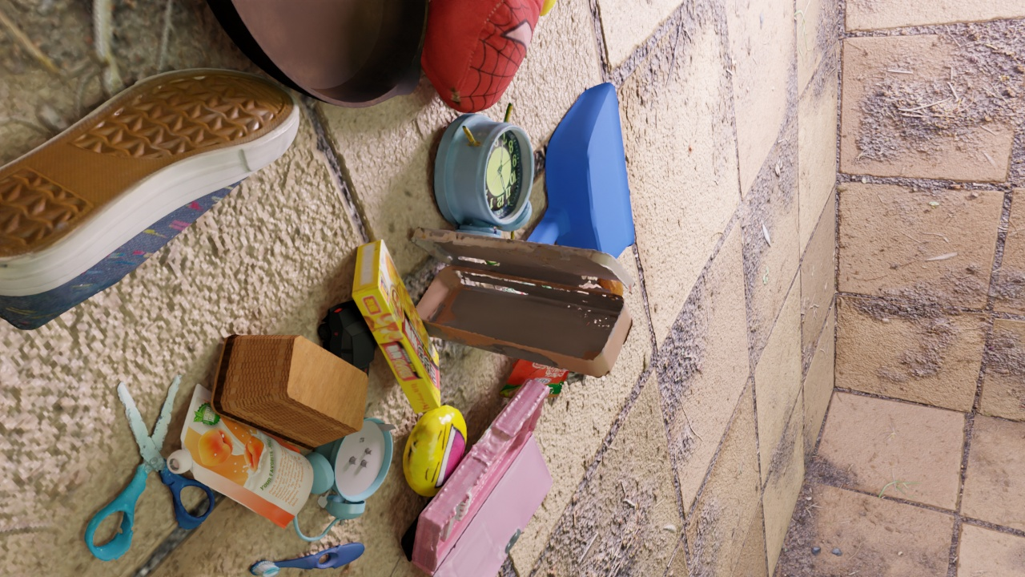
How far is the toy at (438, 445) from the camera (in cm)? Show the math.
Endpoints: (458, 409), (411, 488)
Real span ~ 9.5 cm
Span in pixels = sqrt((458 - 411)**2 + (488 - 409)**2) = 92 px
Focal length ~ 730 px
Depth = focal length * real span / span in pixels = 730 * 9.5 / 92 = 75.4 cm
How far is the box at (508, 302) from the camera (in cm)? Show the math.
Endpoints: (420, 298), (631, 327)
Real span ~ 19.7 cm
Span in pixels = sqrt((631 - 420)**2 + (327 - 298)**2) = 213 px
Depth = focal length * real span / span in pixels = 730 * 19.7 / 213 = 67.5 cm
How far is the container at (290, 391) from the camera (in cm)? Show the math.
Endpoints: (220, 360), (364, 416)
Real span ~ 11.9 cm
Span in pixels = sqrt((364 - 220)**2 + (416 - 360)**2) = 155 px
Depth = focal length * real span / span in pixels = 730 * 11.9 / 155 = 56.0 cm
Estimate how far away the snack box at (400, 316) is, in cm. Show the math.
Endpoints: (359, 246), (437, 407)
Real span ~ 16.3 cm
Span in pixels = sqrt((437 - 359)**2 + (407 - 246)**2) = 179 px
Depth = focal length * real span / span in pixels = 730 * 16.3 / 179 = 66.5 cm
